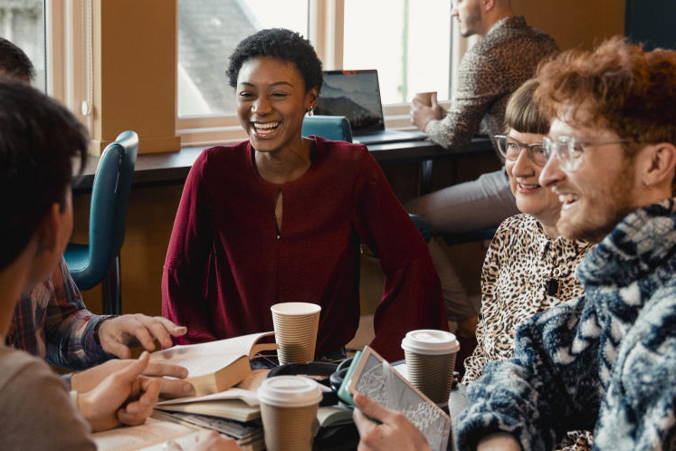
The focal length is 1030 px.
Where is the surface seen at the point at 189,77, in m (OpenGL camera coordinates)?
(-0.58, 0.58, -3.99)

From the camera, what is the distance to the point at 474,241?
176 inches

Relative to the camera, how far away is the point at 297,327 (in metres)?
1.74

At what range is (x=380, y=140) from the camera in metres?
4.00

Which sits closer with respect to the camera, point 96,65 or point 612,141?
point 612,141

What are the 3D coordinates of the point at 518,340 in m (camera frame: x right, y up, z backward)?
(0.27, -0.17, -1.60)

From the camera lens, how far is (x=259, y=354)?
6.35 feet

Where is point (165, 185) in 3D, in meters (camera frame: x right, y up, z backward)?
(-0.60, 0.14, -3.52)

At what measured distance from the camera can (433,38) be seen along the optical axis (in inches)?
188

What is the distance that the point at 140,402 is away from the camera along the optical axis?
1478 mm

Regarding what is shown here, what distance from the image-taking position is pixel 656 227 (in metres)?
1.27

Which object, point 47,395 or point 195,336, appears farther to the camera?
point 195,336

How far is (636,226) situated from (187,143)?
2.87 m

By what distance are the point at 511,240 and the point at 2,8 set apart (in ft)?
7.02

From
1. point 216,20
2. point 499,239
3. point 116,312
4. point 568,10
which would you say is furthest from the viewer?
point 568,10

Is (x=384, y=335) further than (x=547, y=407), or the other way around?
(x=384, y=335)

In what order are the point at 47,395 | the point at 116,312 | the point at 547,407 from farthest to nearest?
the point at 116,312, the point at 547,407, the point at 47,395

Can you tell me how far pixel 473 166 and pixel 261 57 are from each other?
2326mm

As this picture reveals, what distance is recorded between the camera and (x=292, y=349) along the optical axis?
1758 mm

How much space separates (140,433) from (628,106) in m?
0.80

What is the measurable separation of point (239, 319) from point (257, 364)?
1.91 feet

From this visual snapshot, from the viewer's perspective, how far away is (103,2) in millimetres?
3478

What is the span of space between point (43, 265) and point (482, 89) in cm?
300
